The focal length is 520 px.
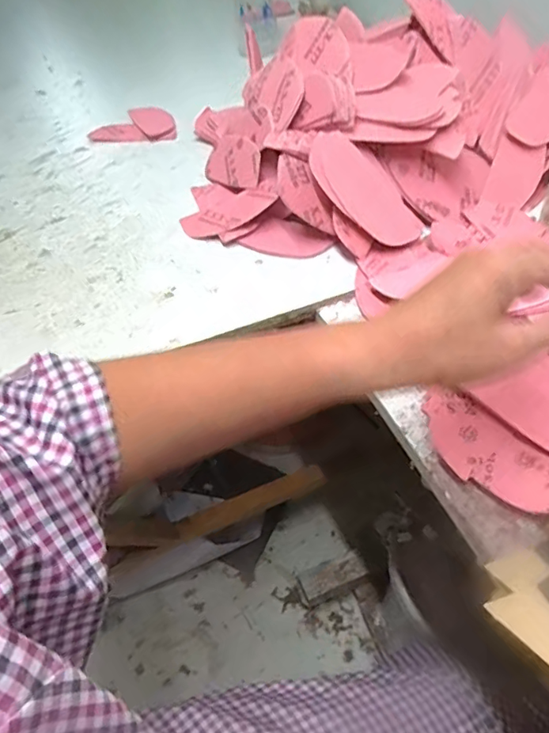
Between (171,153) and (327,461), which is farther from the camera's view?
(327,461)

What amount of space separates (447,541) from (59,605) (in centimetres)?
58.2

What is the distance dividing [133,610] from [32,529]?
0.883m

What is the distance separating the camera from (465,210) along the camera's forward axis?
57.7 centimetres

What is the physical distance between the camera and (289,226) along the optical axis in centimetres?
60.9

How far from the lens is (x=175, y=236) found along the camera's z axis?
0.618 meters

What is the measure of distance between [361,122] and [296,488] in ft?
2.053

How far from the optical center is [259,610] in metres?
1.008

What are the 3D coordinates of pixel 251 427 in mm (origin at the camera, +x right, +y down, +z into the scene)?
(-14, 37, 320)

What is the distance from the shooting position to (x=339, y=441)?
3.692 feet

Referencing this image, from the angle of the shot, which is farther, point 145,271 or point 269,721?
point 145,271

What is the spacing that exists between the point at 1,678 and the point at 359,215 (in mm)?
484

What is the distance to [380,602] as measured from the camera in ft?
3.067

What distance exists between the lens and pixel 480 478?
1.199ft

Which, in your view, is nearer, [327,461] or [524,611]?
[524,611]

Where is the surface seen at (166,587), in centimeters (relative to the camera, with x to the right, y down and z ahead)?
(-21.9, 44.9, 105.3)

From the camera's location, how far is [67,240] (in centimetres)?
62.3

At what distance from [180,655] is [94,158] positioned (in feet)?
2.886

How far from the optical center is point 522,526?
1.159 ft

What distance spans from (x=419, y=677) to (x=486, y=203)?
50.4cm

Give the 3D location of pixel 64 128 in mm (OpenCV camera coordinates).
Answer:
(-363, -410, 894)

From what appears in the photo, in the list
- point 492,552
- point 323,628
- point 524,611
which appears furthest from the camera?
point 323,628

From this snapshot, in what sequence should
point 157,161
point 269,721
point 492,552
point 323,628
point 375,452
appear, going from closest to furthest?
point 492,552 → point 269,721 → point 157,161 → point 323,628 → point 375,452
